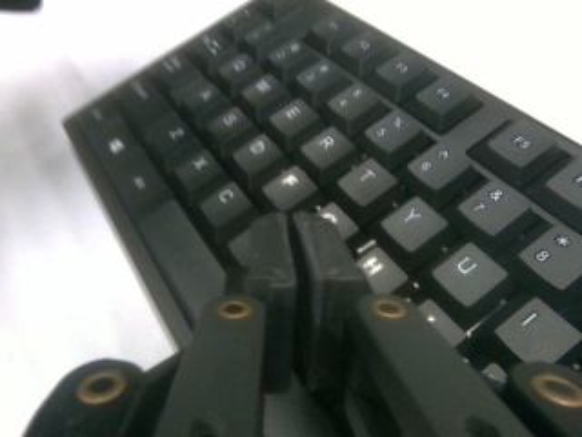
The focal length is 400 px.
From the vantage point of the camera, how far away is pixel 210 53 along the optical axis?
0.546 ft

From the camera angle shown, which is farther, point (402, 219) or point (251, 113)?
point (251, 113)

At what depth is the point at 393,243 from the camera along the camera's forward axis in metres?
0.11

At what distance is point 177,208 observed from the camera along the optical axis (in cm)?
13.0

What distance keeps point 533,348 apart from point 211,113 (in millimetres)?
123

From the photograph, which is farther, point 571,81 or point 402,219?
point 571,81

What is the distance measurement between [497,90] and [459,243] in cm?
8.5

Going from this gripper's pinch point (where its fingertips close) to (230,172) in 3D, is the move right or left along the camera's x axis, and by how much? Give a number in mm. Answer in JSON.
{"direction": "left", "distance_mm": 20}

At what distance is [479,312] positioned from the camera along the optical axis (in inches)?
3.94

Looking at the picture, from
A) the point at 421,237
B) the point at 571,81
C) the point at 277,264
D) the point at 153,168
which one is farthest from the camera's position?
the point at 571,81

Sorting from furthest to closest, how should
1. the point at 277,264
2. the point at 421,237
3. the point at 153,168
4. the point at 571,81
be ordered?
the point at 571,81 → the point at 153,168 → the point at 421,237 → the point at 277,264

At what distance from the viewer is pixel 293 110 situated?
14.2 cm

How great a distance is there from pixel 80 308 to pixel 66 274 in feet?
0.06

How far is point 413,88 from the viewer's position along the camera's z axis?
14.1 cm

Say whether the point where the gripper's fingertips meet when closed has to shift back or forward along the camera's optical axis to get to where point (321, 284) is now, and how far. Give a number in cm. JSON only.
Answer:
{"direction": "back", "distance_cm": 4.1}

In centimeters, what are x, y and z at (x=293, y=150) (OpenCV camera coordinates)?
(0.1, -2.3, 13.7)

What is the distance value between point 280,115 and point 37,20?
208 mm

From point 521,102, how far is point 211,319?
15.1cm

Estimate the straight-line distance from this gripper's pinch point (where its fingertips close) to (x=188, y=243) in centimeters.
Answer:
3.2

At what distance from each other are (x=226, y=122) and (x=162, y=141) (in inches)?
1.00

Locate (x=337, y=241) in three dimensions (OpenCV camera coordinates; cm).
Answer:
(1.0, 0.5, 8.5)

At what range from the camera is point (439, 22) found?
0.621ft

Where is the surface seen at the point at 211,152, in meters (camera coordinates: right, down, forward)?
(-0.030, -0.025, 0.146)

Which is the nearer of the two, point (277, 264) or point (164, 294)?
point (277, 264)

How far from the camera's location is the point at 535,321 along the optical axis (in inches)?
3.80

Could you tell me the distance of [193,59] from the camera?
17.1 centimetres

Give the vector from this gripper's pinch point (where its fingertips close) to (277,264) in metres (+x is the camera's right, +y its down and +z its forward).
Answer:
(-0.001, 0.002, -0.037)
